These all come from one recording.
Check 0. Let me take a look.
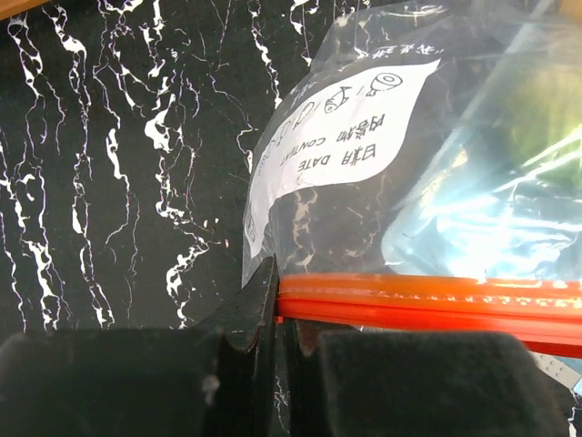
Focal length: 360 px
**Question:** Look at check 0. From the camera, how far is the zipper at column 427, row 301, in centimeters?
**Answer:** About 5.7 centimeters

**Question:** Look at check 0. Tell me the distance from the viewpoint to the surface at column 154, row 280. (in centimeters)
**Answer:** About 35.6 centimeters

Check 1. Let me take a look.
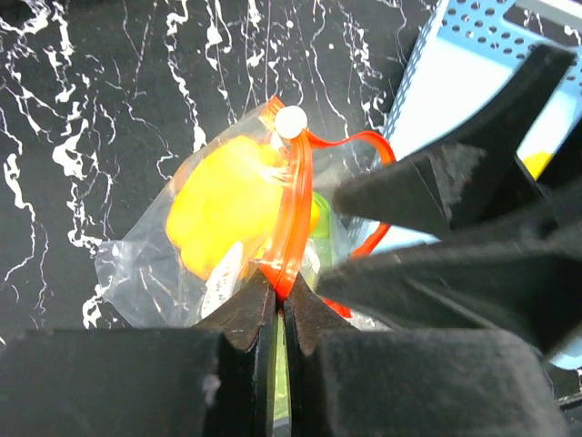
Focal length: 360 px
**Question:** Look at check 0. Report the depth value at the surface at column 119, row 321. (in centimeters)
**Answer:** About 36.3 centimeters

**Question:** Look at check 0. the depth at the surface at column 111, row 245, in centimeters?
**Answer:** About 36.5 centimeters

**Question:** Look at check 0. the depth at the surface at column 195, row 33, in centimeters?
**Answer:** About 35.0 centimeters

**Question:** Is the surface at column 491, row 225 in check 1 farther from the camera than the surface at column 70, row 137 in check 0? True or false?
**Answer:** False

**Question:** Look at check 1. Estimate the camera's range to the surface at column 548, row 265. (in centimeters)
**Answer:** About 11.0 centimeters

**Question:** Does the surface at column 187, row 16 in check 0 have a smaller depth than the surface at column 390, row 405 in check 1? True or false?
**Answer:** False

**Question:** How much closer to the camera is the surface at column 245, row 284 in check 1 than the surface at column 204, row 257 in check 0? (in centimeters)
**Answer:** 23.7 centimeters

